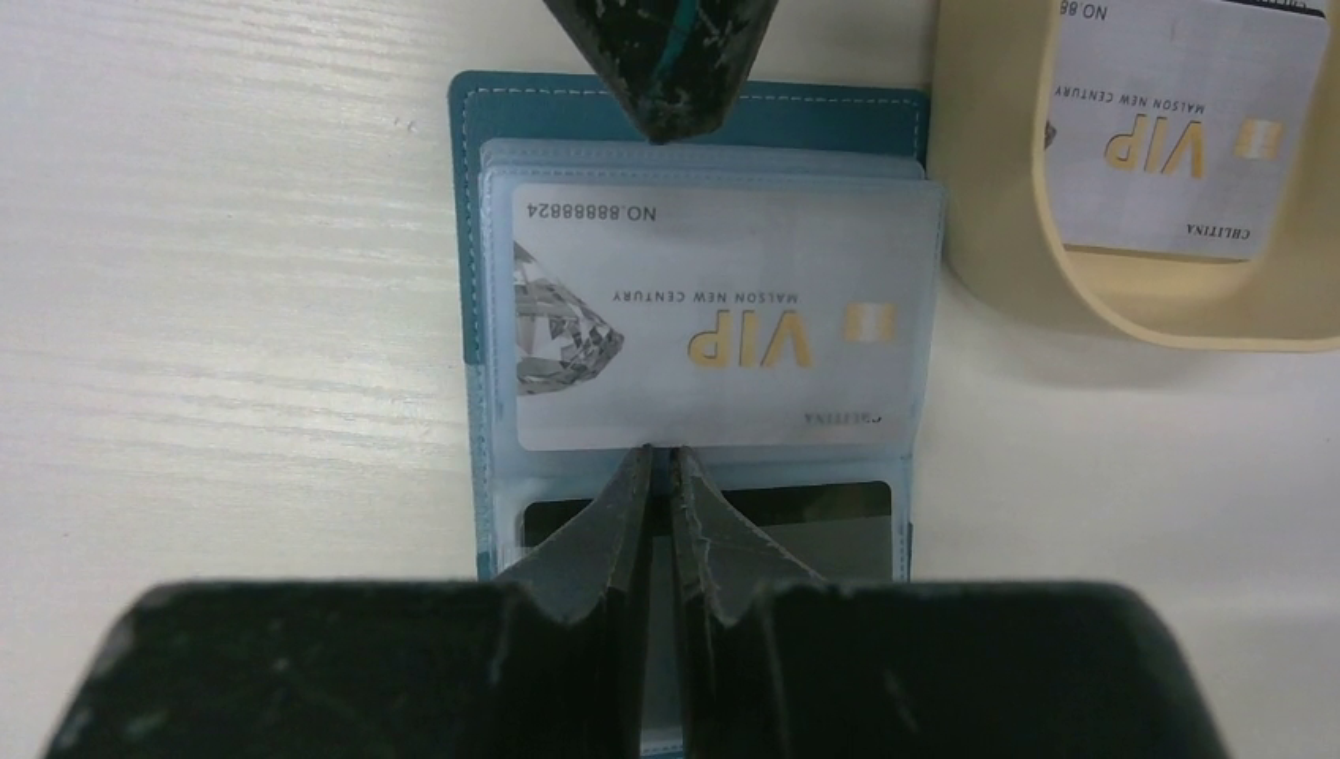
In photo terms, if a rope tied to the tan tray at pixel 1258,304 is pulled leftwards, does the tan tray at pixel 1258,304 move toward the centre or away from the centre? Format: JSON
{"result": "toward the centre"}
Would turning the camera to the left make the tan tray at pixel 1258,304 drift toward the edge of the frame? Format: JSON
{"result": "yes"}
